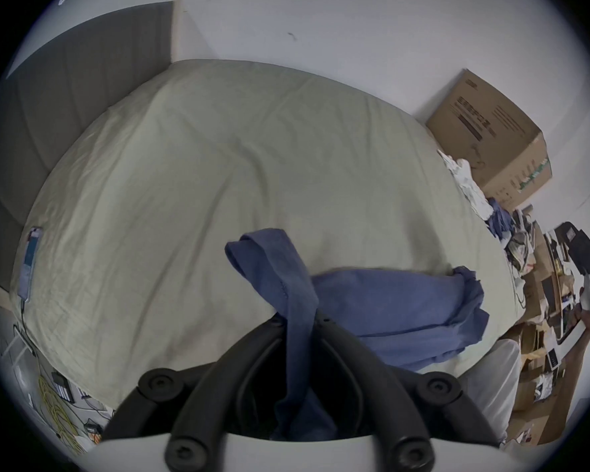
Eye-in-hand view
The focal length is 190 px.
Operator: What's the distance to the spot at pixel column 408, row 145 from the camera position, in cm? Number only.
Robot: 55.3
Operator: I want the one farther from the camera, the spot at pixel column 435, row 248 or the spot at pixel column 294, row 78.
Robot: spot at pixel column 294, row 78
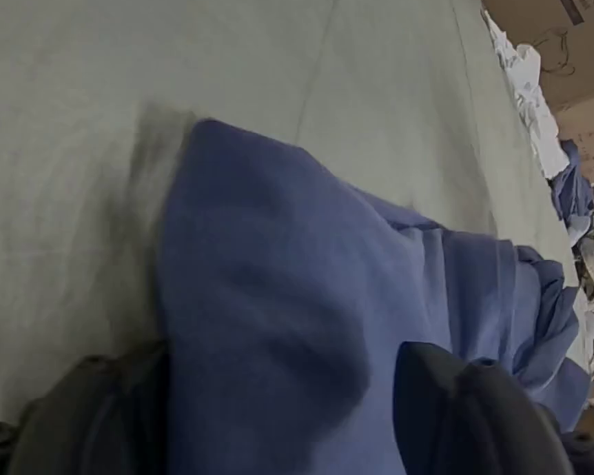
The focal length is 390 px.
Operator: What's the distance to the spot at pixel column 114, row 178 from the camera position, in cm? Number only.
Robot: 10.5
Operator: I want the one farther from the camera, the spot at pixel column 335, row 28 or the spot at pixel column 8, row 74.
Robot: spot at pixel column 335, row 28
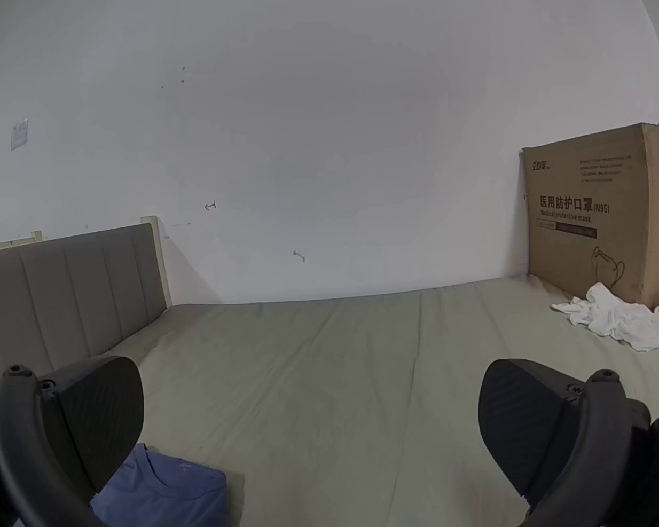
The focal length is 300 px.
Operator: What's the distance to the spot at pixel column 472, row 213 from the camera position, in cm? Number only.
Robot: 106.9
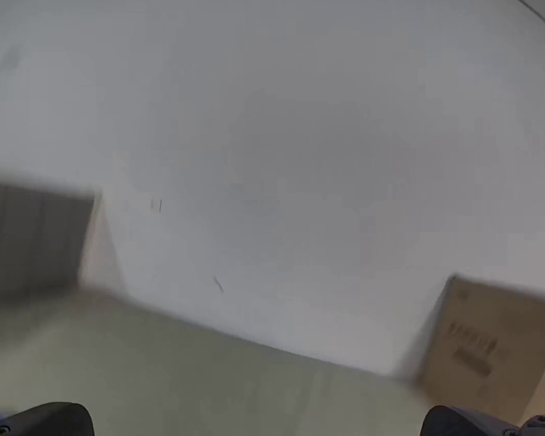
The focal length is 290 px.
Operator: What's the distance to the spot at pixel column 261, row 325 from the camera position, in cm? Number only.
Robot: 107.2
